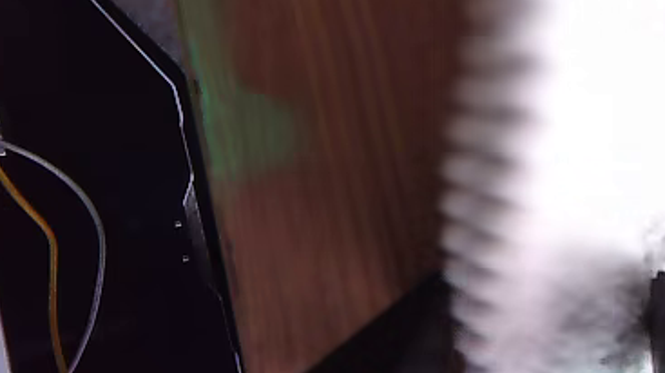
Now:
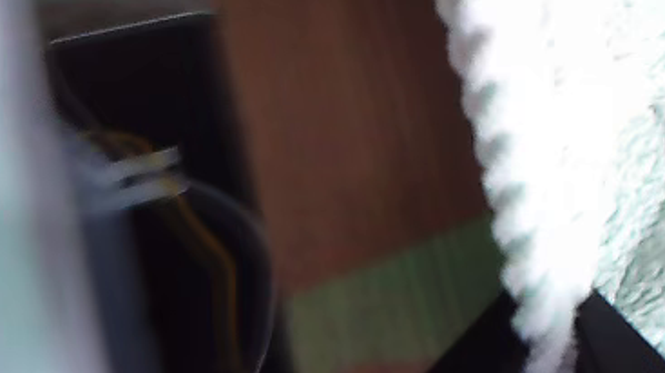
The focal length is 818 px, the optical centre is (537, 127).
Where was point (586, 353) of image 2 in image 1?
on the gripper
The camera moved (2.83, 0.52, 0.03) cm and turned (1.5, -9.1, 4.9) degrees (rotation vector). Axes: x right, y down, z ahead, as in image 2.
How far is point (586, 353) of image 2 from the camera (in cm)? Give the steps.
Match in image 1: it moves with the camera, so can't triangulate
Depth ~ 10.2 cm
